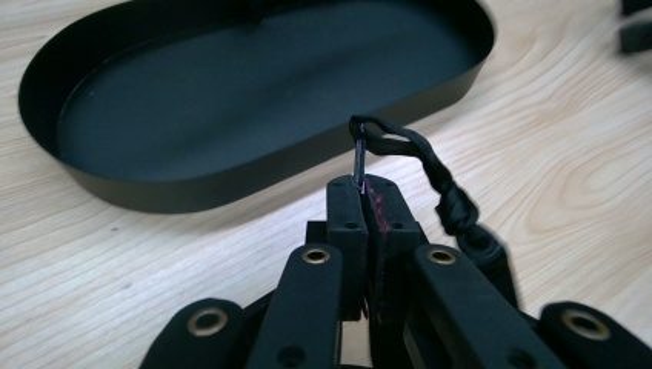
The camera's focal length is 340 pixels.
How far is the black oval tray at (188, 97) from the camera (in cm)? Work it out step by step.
Actual span ~ 23.8 cm
Opposite edges: (20, 106), (446, 106)
Apparent span = 446 - 20 = 426 px
Depth = focal length * actual span / apparent span = 340 * 23.8 / 426 = 19.0 cm
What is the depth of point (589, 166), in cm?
20.7
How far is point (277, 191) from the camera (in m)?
0.181
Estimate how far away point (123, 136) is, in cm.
19.1
